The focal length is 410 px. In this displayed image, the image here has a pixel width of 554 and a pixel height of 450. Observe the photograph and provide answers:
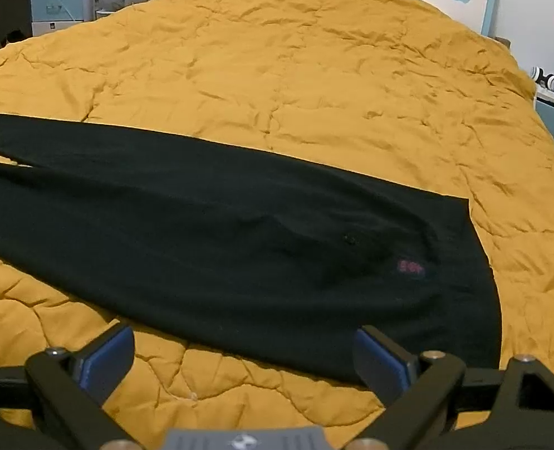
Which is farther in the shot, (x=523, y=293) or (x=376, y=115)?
(x=376, y=115)

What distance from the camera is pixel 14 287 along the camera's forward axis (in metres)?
0.303

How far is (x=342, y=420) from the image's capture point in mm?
278

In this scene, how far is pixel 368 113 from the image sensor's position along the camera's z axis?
0.806 metres

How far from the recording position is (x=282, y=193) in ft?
1.648

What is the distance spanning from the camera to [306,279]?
0.392m

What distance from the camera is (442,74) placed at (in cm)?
117.7

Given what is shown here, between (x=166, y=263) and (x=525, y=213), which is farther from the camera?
(x=525, y=213)

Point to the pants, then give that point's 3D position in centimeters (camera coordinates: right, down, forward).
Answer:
[195, 236], at (-8.0, 1.1, 40.7)

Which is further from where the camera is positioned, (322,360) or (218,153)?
(218,153)

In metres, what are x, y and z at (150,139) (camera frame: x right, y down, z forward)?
(-0.193, -0.133, 0.613)

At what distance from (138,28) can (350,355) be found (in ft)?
3.734

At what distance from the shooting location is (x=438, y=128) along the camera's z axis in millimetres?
816

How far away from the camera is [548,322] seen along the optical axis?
387 mm

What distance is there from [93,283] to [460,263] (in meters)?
0.383

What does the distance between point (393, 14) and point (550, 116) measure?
0.805 m

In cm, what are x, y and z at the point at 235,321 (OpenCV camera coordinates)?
(-3.3, 7.8, 33.2)

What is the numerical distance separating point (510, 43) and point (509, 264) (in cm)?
180.6
